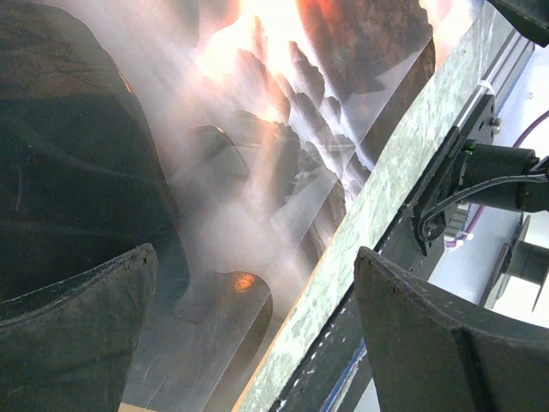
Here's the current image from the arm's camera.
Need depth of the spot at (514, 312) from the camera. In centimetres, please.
83.8 centimetres

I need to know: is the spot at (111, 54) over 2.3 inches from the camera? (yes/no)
Yes

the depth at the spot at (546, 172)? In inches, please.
12.7 inches

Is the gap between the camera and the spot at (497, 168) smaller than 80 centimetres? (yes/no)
Yes

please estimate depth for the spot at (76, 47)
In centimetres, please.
11.5 centimetres

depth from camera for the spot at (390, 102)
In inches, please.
10.5 inches

